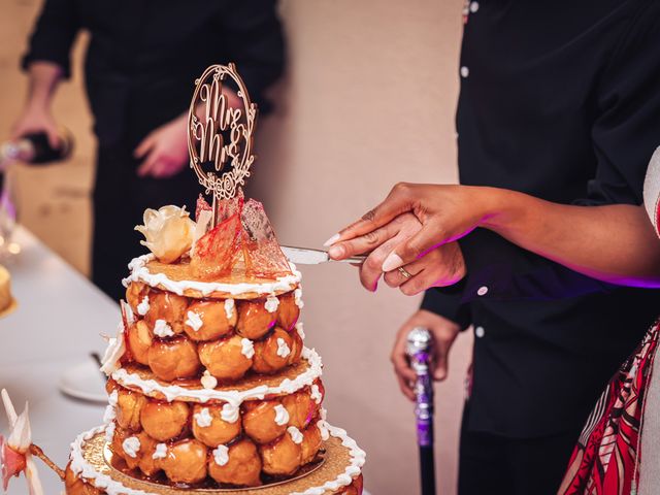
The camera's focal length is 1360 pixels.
Tell me how far into the scene the cake knife at 315,256 sits, measured from the camera.
1.52m from the camera.
need distance the cake knife at 315,256 to the wooden cake topper at 221,133
Around 0.17m.
Which one's nearer, the white plate at 85,383 or the wooden cake topper at 221,133?
The wooden cake topper is nearer the lens.
how far away is the surface at 252,365 from the camera in this shot
Looks like 1.44m.
depth check: the surface at 372,371 vs the surface at 443,202, which is farther
The surface at 372,371 is more distant.
How far is the surface at 372,371 away from the white plate at 85,383?
Around 1.05m.
How far away does the surface at 509,287 sit from the point where this was shot?
Approximately 1.75m.
